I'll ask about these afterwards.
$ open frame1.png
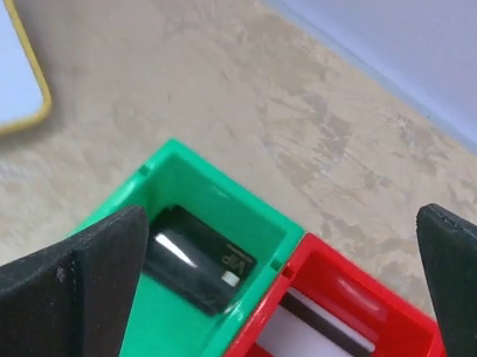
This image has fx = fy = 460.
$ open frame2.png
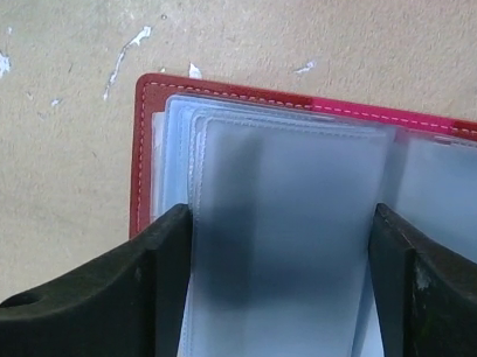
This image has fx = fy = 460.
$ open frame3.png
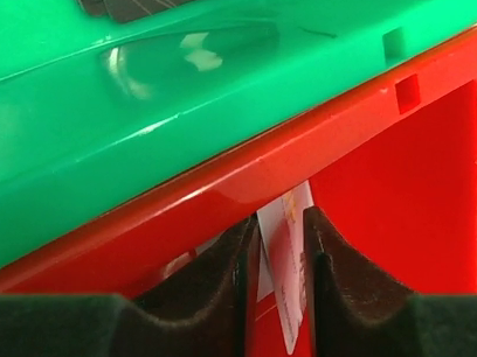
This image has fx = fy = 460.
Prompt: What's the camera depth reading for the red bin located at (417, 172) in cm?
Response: 13.0

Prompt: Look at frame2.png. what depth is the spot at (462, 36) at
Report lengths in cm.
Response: 12.8

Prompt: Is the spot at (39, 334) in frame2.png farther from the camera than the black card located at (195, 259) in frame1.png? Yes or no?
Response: no

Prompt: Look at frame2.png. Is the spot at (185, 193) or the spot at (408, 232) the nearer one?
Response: spot at (408, 232)

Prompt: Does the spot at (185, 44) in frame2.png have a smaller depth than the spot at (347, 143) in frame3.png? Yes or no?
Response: no

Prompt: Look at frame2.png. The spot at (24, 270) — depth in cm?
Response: 19.6

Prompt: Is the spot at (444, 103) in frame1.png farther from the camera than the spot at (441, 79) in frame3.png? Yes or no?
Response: yes

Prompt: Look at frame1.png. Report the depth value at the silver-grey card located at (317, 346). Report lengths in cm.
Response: 35.8

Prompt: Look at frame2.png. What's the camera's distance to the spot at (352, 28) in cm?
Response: 13.6

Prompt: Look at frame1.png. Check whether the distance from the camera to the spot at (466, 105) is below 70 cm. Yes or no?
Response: yes

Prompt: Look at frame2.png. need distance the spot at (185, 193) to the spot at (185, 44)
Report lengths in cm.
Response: 4.8

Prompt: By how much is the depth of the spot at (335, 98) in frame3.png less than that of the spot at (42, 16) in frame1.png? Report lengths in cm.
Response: 39.7

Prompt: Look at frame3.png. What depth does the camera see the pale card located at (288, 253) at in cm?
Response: 14.1

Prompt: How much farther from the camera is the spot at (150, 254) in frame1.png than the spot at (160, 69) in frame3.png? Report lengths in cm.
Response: 27.8

